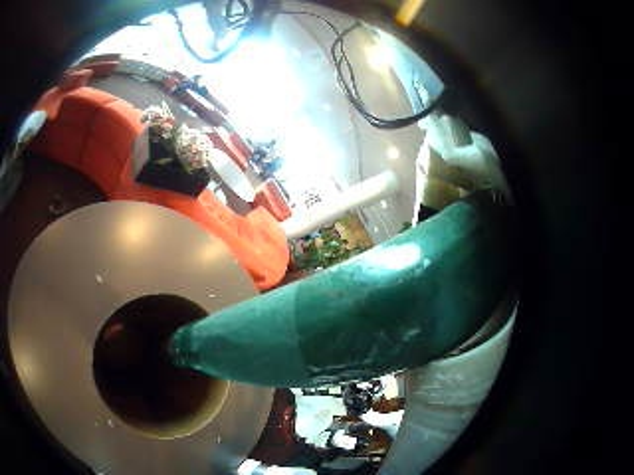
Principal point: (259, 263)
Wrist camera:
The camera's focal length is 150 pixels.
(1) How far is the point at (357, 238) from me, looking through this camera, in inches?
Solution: 194.5 in.
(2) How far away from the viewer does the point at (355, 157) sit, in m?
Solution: 3.126 m.
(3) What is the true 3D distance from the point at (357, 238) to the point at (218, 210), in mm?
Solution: 5544 mm.
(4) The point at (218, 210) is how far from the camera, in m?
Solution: 1.317 m.
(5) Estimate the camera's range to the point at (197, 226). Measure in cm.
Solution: 52.7 cm.
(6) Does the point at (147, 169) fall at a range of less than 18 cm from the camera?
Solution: Nope.
